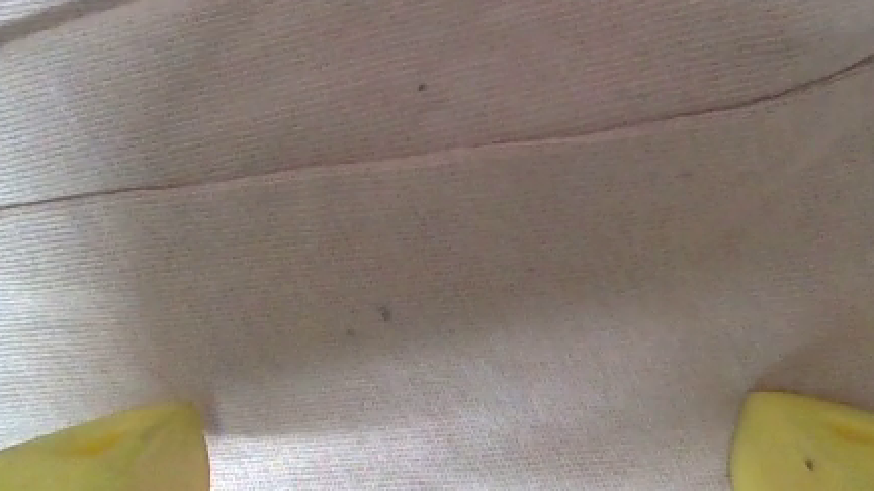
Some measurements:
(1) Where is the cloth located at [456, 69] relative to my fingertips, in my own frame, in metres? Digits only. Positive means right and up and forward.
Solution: (-0.002, +0.041, +0.014)
